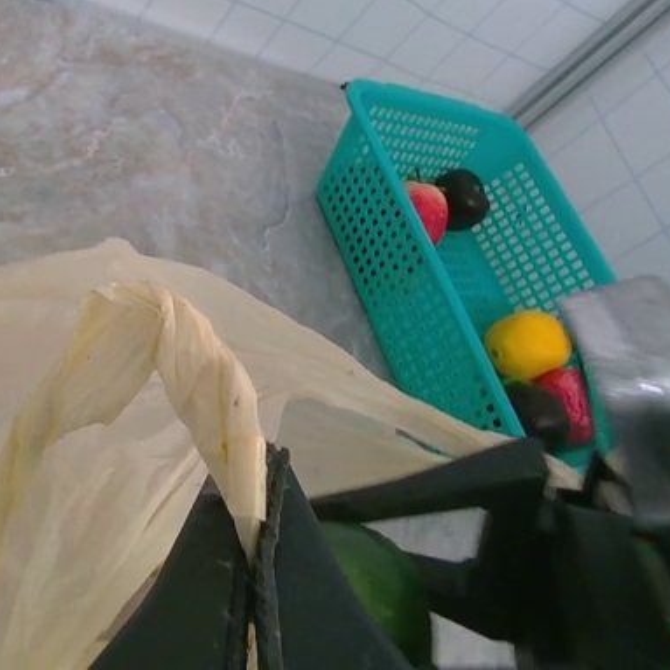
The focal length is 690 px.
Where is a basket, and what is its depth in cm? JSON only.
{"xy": [434, 301], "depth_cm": 49.9}
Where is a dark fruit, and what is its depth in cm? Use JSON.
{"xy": [469, 205], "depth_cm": 67.6}
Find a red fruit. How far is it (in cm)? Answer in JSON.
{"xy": [434, 198], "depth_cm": 64.3}
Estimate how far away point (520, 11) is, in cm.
77.0
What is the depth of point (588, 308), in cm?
15.0
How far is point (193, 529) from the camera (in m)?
0.071
